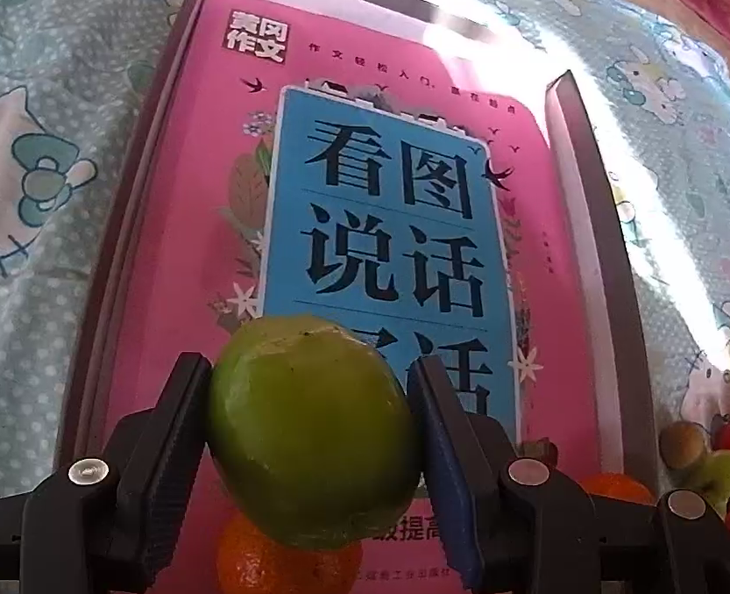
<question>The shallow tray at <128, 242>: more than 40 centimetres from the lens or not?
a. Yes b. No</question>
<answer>b. No</answer>
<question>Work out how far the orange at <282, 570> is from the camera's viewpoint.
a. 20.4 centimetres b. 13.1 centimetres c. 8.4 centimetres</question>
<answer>b. 13.1 centimetres</answer>
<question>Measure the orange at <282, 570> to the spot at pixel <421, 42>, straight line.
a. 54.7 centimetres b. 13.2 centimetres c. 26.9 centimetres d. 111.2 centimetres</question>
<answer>c. 26.9 centimetres</answer>
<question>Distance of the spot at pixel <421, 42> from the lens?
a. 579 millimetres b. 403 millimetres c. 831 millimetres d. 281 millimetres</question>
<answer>d. 281 millimetres</answer>
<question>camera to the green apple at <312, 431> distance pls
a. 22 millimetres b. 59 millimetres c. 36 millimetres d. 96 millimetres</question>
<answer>d. 96 millimetres</answer>
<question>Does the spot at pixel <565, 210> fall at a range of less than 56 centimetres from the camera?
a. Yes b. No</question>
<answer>a. Yes</answer>
